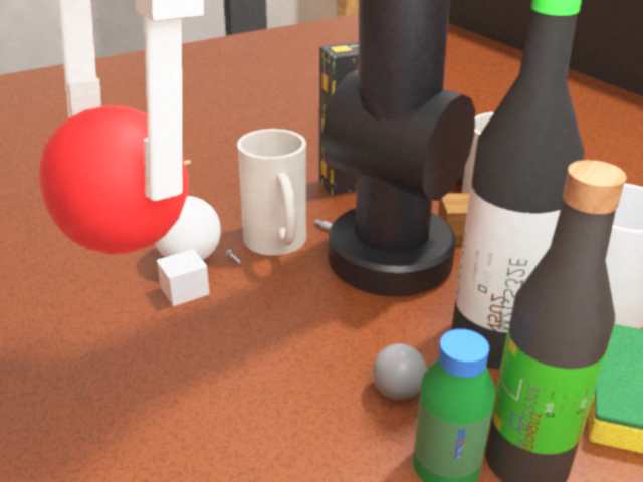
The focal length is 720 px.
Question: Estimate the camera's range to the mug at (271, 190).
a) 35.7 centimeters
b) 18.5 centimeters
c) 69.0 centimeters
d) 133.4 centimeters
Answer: c

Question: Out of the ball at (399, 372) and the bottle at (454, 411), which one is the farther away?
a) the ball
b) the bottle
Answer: a

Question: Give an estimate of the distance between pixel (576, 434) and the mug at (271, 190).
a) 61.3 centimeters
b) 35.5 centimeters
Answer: b

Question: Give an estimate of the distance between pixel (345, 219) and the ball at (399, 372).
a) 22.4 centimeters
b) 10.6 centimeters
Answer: a

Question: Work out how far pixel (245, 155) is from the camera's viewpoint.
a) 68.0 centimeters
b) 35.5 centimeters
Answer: a

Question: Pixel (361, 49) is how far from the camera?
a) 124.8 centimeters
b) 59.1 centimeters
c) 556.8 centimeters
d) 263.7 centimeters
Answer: b

